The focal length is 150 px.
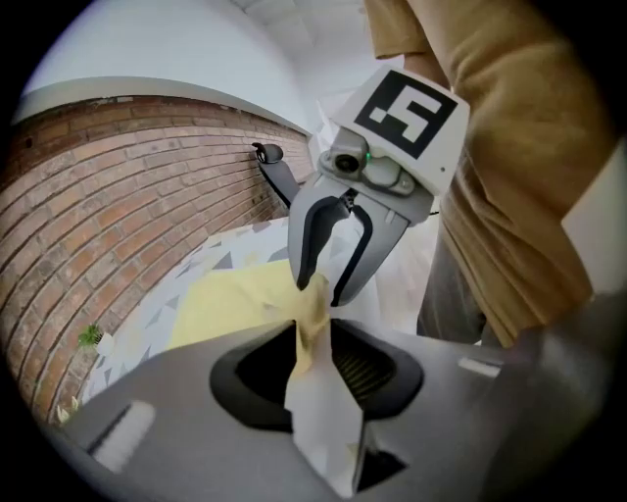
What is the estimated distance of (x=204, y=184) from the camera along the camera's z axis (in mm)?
553

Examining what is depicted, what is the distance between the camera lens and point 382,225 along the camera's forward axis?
0.121m

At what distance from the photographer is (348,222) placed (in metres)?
0.328

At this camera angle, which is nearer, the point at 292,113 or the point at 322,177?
the point at 322,177

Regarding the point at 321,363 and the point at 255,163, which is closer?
the point at 321,363

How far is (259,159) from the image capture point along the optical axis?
0.925m

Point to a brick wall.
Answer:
(118, 196)

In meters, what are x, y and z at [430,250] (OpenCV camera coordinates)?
(1.029, 0.011, 1.120)

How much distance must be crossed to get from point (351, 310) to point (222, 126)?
108.0 cm

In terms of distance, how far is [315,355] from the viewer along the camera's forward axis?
0.390 ft

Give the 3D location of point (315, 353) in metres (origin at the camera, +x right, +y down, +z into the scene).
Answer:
(0.000, 0.097, 0.120)

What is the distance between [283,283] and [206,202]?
63.5 cm

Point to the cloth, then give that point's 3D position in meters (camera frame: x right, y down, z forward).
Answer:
[231,304], at (-0.130, 0.086, 0.202)

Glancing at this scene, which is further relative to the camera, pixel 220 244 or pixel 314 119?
pixel 314 119

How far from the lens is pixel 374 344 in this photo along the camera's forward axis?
0.172 feet

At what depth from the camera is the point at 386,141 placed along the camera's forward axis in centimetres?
9.4

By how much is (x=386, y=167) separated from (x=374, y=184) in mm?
18

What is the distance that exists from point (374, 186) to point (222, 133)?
3.247ft

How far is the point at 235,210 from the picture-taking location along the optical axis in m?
0.744
